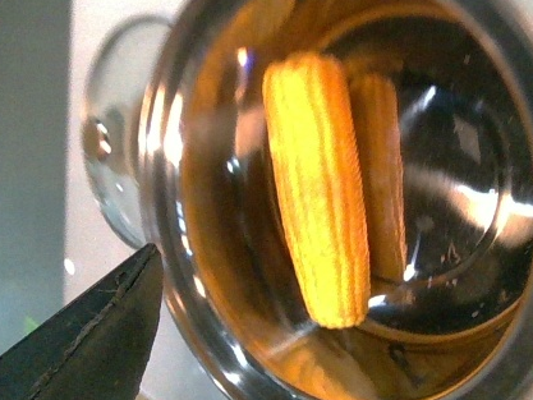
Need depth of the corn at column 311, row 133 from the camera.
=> Its depth is about 24.1 centimetres.
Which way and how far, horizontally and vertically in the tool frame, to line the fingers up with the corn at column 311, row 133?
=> Shift 1.7 centimetres to the left and 4.3 centimetres down.
